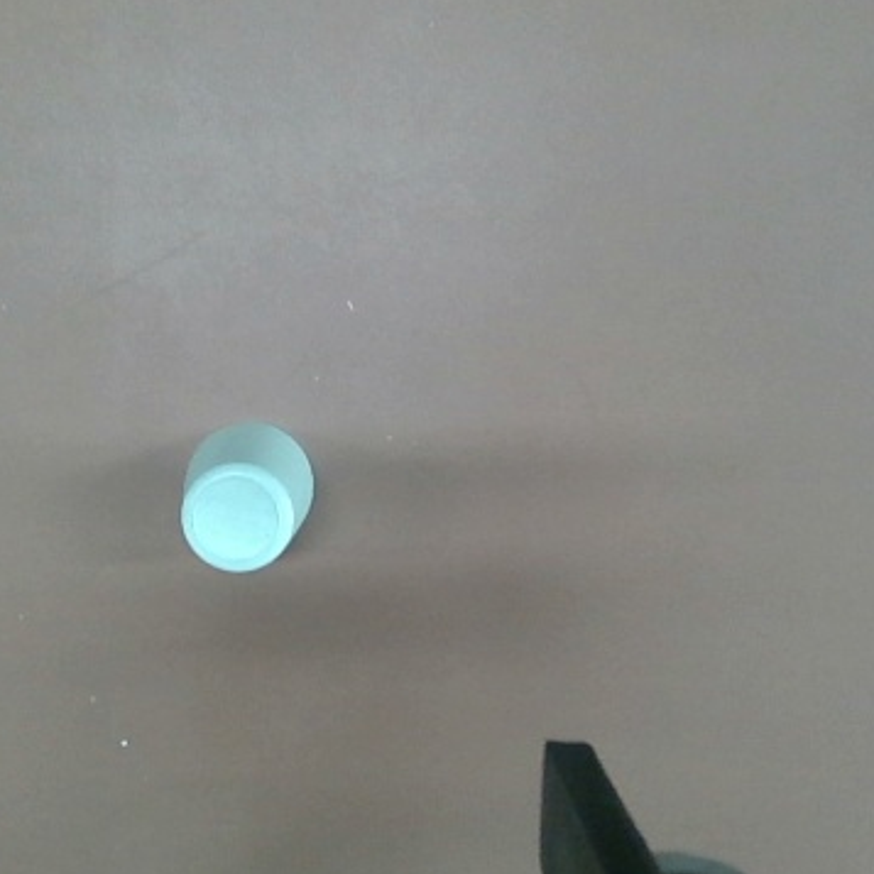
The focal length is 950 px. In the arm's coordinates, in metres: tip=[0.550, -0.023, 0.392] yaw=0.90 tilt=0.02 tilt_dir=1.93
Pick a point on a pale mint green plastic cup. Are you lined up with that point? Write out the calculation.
Pale mint green plastic cup: at (250, 478)
Where the gripper would land: (306, 455)
Gap right in the image ≈ -0.026 m
Gap up in the image ≈ -0.001 m
Image right, in the arm's axes = (cos(yaw), sin(yaw)) = (cos(0.90), sin(0.90)) = (0.622, 0.783)
Image up, in the arm's axes = (-sin(yaw), cos(yaw)) = (-0.783, 0.622)
Move = gap right × image right + gap up × image up = -0.026 × (0.622, 0.783) + (-0.001) × (-0.783, 0.622) = (-0.015, -0.021) m
Goal = tip + move = (0.550, -0.023) + (-0.015, -0.021) = (0.535, -0.044) m
Length of the move = √((-0.015)² + (-0.021)²) = 0.026 m
Lined up (within 0.02 m)? 0.026 ≥ 0.02, so no
